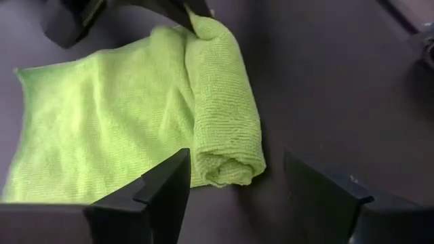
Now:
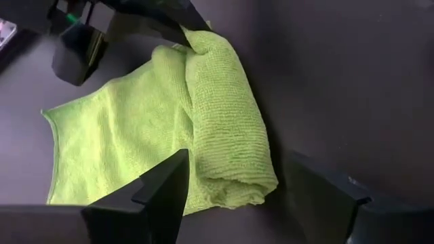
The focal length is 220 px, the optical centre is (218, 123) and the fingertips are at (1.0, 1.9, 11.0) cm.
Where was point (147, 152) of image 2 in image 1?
[134, 128]
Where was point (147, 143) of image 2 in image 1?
[135, 119]
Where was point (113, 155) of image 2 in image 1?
[95, 127]
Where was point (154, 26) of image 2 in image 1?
[161, 2]
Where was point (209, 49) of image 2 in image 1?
[215, 36]
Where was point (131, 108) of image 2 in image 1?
[121, 83]
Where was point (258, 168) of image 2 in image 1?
[254, 151]
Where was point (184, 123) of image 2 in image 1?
[178, 103]
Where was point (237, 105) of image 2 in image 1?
[238, 92]
